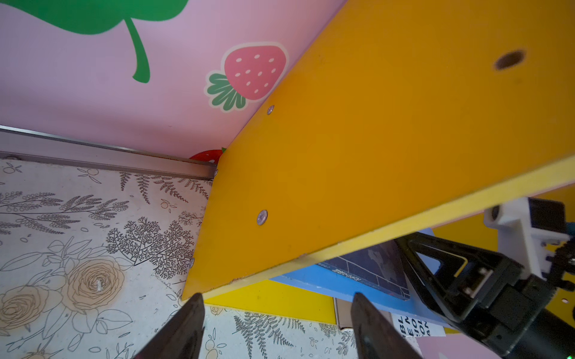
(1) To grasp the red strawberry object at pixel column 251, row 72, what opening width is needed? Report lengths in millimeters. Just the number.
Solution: 63
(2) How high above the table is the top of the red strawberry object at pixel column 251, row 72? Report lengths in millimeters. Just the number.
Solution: 174
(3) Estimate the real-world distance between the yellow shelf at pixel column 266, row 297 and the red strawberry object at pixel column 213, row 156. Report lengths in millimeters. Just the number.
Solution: 209
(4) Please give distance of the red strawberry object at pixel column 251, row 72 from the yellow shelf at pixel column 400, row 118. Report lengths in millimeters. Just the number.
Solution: 181
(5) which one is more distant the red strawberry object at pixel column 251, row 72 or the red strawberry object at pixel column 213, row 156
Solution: red strawberry object at pixel column 213, row 156
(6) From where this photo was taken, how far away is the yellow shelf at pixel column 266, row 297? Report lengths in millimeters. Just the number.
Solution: 264
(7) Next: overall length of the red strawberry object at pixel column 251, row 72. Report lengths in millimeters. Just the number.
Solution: 90
